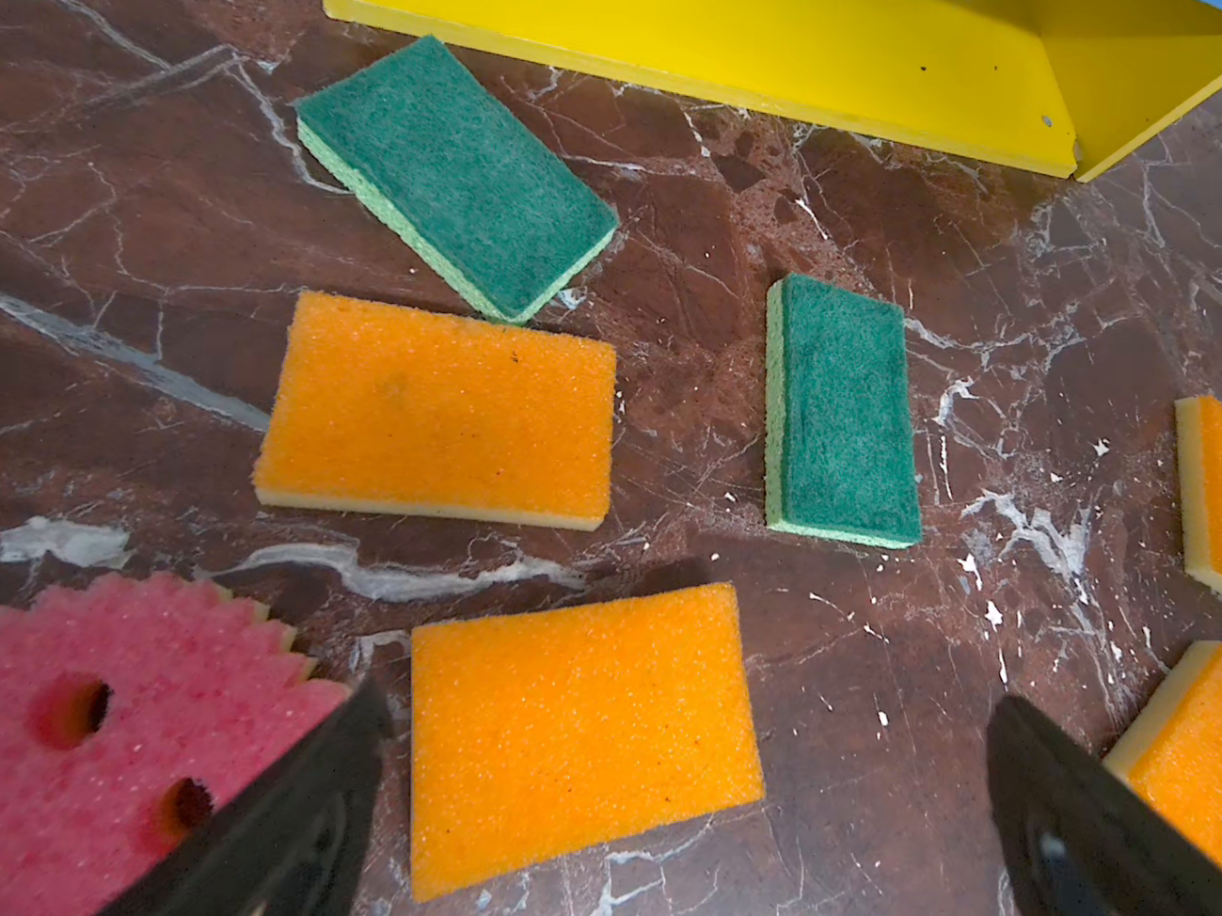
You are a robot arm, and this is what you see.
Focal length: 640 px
The spot occupied by the orange sponge located at (583, 732) is where the green sponge located at (445, 167) needs to end up; what move in the camera's left/right, up/down and forward/back directions gets it there? Answer: right: 6.7 centimeters, down: 19.2 centimeters, back: 5.5 centimeters
Is the green sponge located at (445, 167) narrow enough for a parallel gripper with a 18 centimeters stroke? Answer: yes
